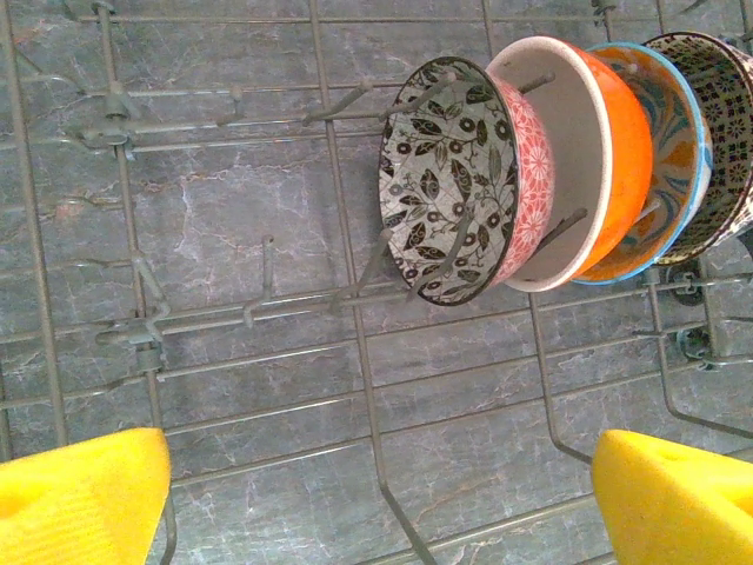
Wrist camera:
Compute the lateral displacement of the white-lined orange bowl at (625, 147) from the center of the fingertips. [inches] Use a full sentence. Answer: The lateral shift required before the jaws line up with the white-lined orange bowl at (625, 147) is 4 in to the right.
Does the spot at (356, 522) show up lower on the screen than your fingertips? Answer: Yes.
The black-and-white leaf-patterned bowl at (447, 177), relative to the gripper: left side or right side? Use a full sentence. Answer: To bring the tool in line with the black-and-white leaf-patterned bowl at (447, 177), nudge it right.
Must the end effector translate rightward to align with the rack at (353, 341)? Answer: no
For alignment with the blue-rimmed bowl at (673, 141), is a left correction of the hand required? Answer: no
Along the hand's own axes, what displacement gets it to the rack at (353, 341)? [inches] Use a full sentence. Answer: It's 1 in to the left, 3 in down and 7 in forward in the gripper's frame.
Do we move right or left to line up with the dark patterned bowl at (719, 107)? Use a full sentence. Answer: With respect to the fingers, the dark patterned bowl at (719, 107) is located on the right.
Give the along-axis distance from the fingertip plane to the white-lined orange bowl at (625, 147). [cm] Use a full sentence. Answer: The fingertips would come level with the white-lined orange bowl at (625, 147) after a forward move of 11 cm.
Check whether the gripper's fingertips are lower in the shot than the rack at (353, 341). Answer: Yes.
